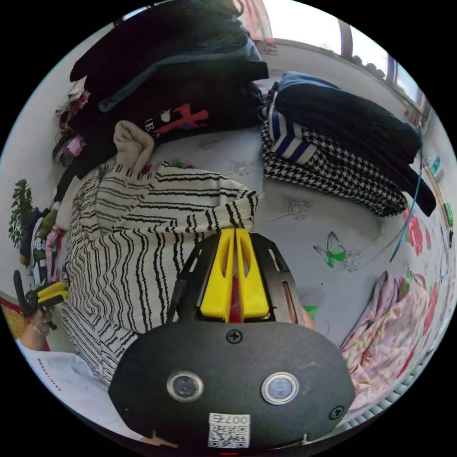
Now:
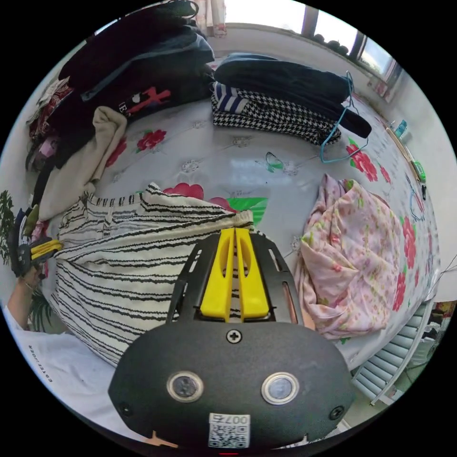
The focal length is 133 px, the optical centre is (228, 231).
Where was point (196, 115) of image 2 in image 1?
[240, 153]
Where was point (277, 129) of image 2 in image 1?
[345, 195]
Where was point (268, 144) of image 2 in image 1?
[332, 218]
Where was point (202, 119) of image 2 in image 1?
[247, 161]
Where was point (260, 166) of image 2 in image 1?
[318, 257]
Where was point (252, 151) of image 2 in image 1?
[312, 229]
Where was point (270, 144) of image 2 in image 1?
[334, 217]
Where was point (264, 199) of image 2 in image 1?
[316, 307]
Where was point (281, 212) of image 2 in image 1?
[328, 323]
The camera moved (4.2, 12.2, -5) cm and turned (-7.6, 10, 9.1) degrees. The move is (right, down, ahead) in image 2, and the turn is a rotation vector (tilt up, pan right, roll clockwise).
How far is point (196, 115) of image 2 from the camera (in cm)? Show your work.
Match in image 1: (240, 153)
Lens distortion: too large to triangulate
Estimated depth ≈ 28.4 cm
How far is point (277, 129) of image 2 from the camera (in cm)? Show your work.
Match in image 1: (345, 195)
Lens distortion: too large to triangulate
Estimated depth ≈ 24.4 cm
